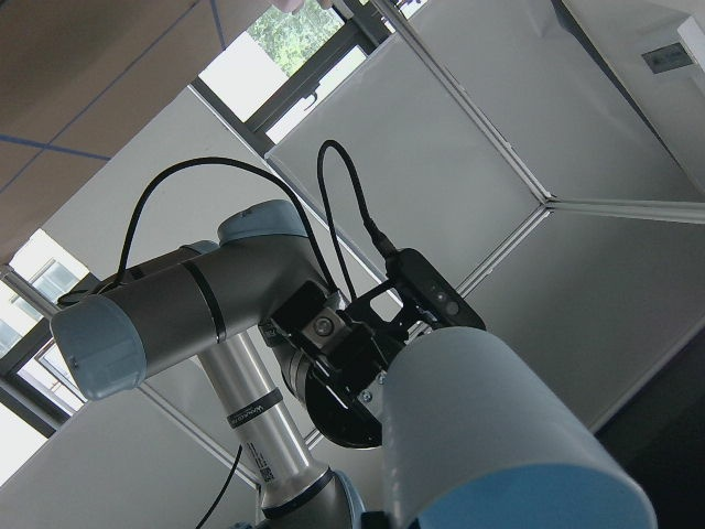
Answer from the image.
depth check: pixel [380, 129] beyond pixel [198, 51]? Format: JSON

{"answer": true}

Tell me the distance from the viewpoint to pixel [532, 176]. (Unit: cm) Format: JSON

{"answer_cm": 147.2}

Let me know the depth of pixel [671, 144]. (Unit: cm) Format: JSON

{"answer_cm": 295.4}

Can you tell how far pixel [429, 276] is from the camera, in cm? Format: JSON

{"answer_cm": 37.5}

